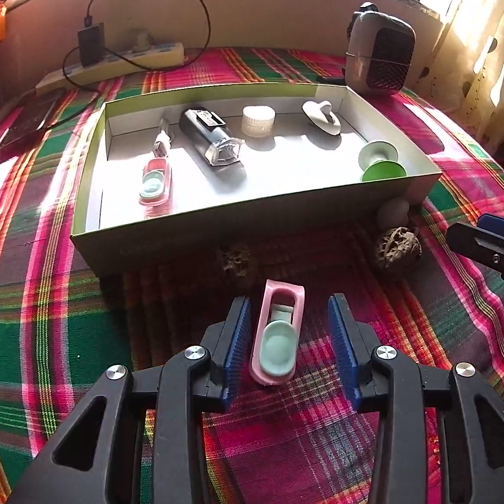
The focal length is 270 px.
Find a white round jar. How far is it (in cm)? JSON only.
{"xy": [258, 120], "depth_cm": 20.7}
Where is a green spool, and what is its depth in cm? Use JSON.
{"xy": [381, 166], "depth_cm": 17.5}
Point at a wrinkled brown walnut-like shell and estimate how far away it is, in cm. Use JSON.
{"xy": [398, 248], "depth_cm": 13.9}
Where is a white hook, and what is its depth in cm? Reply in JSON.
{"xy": [322, 117], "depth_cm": 22.4}
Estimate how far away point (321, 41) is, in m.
0.484
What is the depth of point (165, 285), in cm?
12.5
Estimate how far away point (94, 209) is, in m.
0.128
